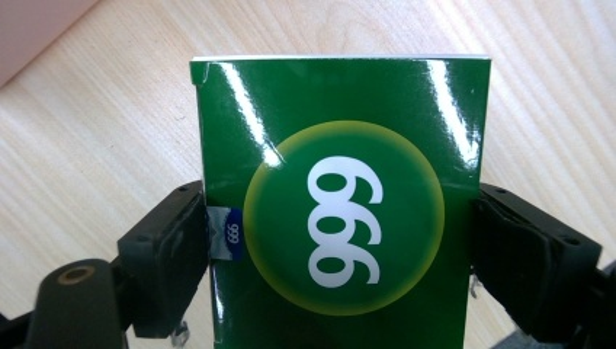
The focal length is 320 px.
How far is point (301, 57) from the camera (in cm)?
7.0
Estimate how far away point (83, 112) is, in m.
0.166
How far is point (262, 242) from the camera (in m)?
0.077
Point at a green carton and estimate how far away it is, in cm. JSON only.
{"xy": [343, 135], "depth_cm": 7.2}
